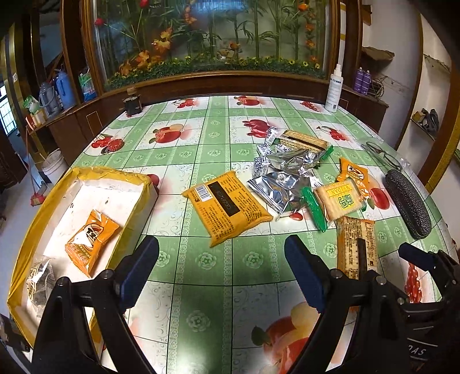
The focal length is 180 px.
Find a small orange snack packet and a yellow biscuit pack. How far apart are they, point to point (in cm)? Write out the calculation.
Small orange snack packet: pixel (91, 241), depth: about 17.7 cm
Yellow biscuit pack: pixel (226, 204), depth: about 20.8 cm
Difference across the image: about 18.2 cm
Depth difference = 20.8 - 17.7 = 3.1 cm
Distance = sqrt(difference across the image^2 + depth difference^2) = sqrt(18.2^2 + 3.1^2) = 18.5 cm
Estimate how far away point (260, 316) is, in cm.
13.5
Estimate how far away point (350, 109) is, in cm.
101.1
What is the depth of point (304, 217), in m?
0.21
